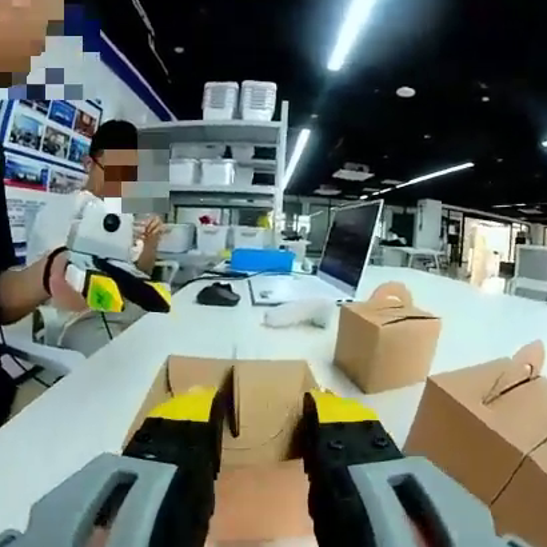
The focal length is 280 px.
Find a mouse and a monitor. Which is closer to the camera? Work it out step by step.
Mouse: pixel (219, 292), depth ≈ 62.7 cm
Monitor: pixel (346, 252), depth ≈ 77.2 cm
Compare the depths: 62.7 < 77.2
Closer to the camera: mouse
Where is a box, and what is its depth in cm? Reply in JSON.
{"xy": [387, 338], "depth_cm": 26.3}
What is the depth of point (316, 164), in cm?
534.4
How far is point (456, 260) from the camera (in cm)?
442.1
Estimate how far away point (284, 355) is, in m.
0.381
